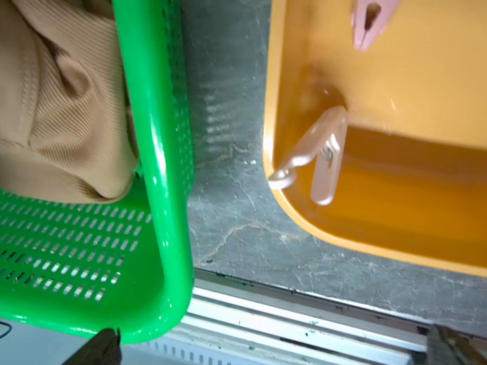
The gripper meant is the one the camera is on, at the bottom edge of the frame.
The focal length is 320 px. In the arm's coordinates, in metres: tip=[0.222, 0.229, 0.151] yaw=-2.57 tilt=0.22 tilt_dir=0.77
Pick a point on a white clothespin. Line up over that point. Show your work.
White clothespin: at (321, 144)
Where the gripper would land: (306, 188)
Gap right in the image ~ 0.004 m
Gap up in the image ~ 0.020 m
Image right, in the arm's axes = (cos(yaw), sin(yaw)) = (cos(-2.57), sin(-2.57)) = (-0.841, -0.541)
Image up, in the arm's axes = (-sin(yaw), cos(yaw)) = (0.541, -0.841)
Move = gap right * image right + gap up * image up = 0.004 * (-0.841, -0.541) + 0.020 * (0.541, -0.841) = (0.007, -0.019) m
Target = tip + move = (0.222, 0.229) + (0.007, -0.019) = (0.229, 0.210) m
Distance to move = sqrt(0.007**2 + (-0.019)**2) = 0.02025 m
Lined up to begin with (within 0.02 m)? 0.02025 >= 0.02, so no
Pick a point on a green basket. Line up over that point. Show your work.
Green basket: at (78, 269)
Where the gripper would land: (306, 188)
Gap right in the image ~ -0.153 m
Gap up in the image ~ -0.074 m
Image right, in the arm's axes = (cos(yaw), sin(yaw)) = (cos(-2.57), sin(-2.57)) = (-0.841, -0.541)
Image up, in the arm's axes = (-sin(yaw), cos(yaw)) = (0.541, -0.841)
Move = gap right * image right + gap up * image up = -0.153 * (-0.841, -0.541) + (-0.074) * (0.541, -0.841) = (0.089, 0.145) m
Target = tip + move = (0.222, 0.229) + (0.089, 0.145) = (0.311, 0.374) m
Distance to move = sqrt(0.089**2 + 0.145**2) = 0.170 m
Lined up to begin with (within 0.02 m)? 0.170 >= 0.02, so no
